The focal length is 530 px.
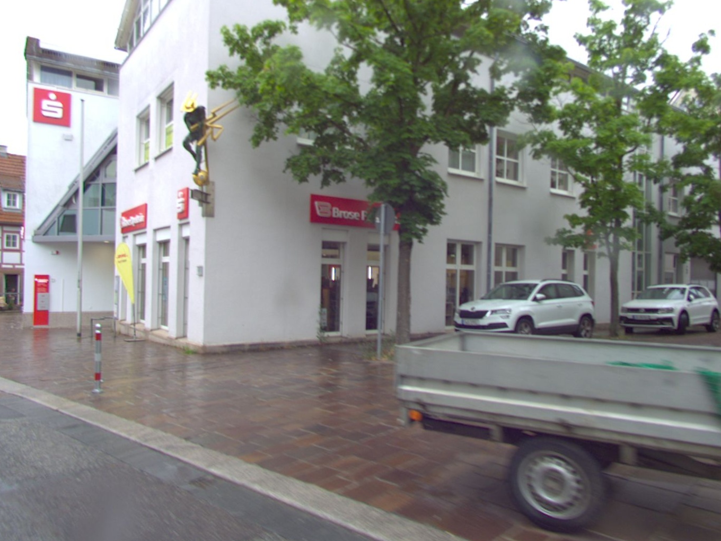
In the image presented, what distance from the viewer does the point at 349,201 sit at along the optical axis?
1312cm

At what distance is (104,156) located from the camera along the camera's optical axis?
1818cm

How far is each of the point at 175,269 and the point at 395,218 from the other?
19.0 ft

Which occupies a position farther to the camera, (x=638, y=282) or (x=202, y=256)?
(x=638, y=282)

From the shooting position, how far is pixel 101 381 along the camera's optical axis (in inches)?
785

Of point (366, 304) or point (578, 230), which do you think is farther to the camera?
point (578, 230)

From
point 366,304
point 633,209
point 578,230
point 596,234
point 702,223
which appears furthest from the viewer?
point 702,223

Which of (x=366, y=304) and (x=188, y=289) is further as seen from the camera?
(x=366, y=304)

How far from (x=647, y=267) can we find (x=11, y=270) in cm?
3666

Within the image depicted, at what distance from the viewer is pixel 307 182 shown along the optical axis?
34.5 ft

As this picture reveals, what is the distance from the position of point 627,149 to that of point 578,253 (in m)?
6.21

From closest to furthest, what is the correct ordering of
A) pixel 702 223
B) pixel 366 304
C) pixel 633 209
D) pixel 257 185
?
pixel 257 185 → pixel 366 304 → pixel 633 209 → pixel 702 223

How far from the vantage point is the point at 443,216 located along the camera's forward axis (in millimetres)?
11438

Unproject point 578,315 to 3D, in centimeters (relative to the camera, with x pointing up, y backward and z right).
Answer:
(-111, -1362, 553)

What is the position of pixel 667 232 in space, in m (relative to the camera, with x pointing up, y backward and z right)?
(1.46, -20.84, 11.88)

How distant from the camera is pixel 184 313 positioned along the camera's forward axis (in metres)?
12.4

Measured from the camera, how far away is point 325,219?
12555 mm

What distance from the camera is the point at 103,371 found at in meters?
20.0

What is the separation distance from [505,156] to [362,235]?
6.58 metres

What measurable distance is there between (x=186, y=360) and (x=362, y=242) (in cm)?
507

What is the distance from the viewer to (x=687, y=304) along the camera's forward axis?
57.2ft

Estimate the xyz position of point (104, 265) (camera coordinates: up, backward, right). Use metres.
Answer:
(0.19, -20.18, -9.90)

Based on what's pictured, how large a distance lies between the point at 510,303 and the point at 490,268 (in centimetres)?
188
